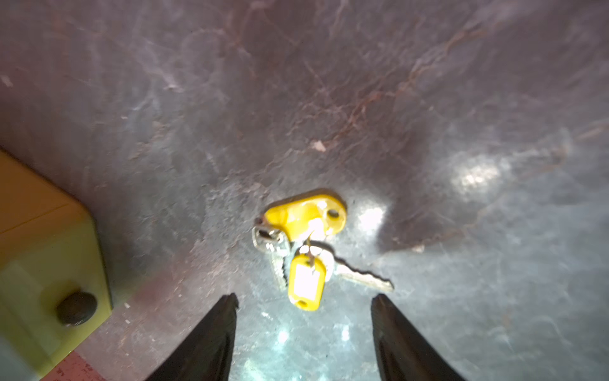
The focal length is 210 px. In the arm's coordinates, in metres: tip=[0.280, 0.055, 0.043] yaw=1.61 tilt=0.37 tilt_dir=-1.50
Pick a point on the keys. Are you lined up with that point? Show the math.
Keys: at (304, 257)
Spot straight below the gripper: (322, 257)
Error right in the picture ≈ -0.010 m
Error up in the picture ≈ -0.003 m
Picture right, in the arm's axes = (cos(yaw), sin(yaw)) = (cos(1.61), sin(1.61)) = (-0.039, 0.999)
Picture up, in the arm's axes = (-sin(yaw), cos(yaw)) = (-0.999, -0.039)
Move = error right × picture right + error up × picture up = -0.010 × (-0.039, 0.999) + (-0.003) × (-0.999, -0.039) = (0.003, -0.010) m
Goal = tip + move = (0.280, 0.055) + (0.003, -0.010) = (0.283, 0.045) m
Distance to move = √(0.003² + (-0.010)²) = 0.010 m
Lined up (within 0.02 m)? 0.010 < 0.02, so yes
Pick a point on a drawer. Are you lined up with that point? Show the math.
Drawer: at (49, 231)
Spot straight below the gripper: (322, 257)
Error right in the picture ≈ -0.214 m
Error up in the picture ≈ -0.021 m (as if seen from straight overhead; perspective puts the point's pixel above the landing spot)
Picture right, in the arm's axes = (cos(yaw), sin(yaw)) = (cos(1.61), sin(1.61)) = (-0.039, 0.999)
Picture up, in the arm's axes = (-sin(yaw), cos(yaw)) = (-0.999, -0.039)
Move = error right × picture right + error up × picture up = -0.214 × (-0.039, 0.999) + (-0.021) × (-0.999, -0.039) = (0.029, -0.213) m
Goal = tip + move = (0.280, 0.055) + (0.029, -0.213) = (0.309, -0.158) m
Distance to move = √(0.029² + (-0.213)²) = 0.215 m
Lined up (within 0.02 m)? 0.215 ≥ 0.02, so no
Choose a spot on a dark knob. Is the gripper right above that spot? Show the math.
Dark knob: at (76, 308)
Spot straight below the gripper: (322, 257)
Error right in the picture ≈ -0.229 m
Error up in the picture ≈ -0.107 m
Picture right, in the arm's axes = (cos(yaw), sin(yaw)) = (cos(1.61), sin(1.61)) = (-0.039, 0.999)
Picture up, in the arm's axes = (-sin(yaw), cos(yaw)) = (-0.999, -0.039)
Move = error right × picture right + error up × picture up = -0.229 × (-0.039, 0.999) + (-0.107) × (-0.999, -0.039) = (0.116, -0.225) m
Goal = tip + move = (0.280, 0.055) + (0.116, -0.225) = (0.396, -0.170) m
Distance to move = √(0.116² + (-0.225)²) = 0.253 m
Lined up (within 0.02 m)? 0.253 ≥ 0.02, so no
